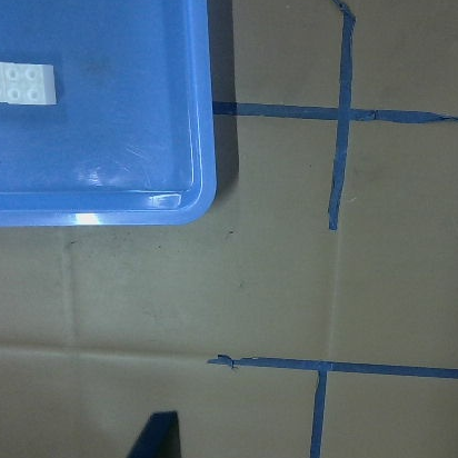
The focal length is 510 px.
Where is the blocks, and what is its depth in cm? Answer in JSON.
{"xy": [10, 82], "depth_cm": 41.5}
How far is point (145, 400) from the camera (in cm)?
51.5
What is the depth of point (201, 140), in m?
0.412
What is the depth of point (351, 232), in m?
0.462
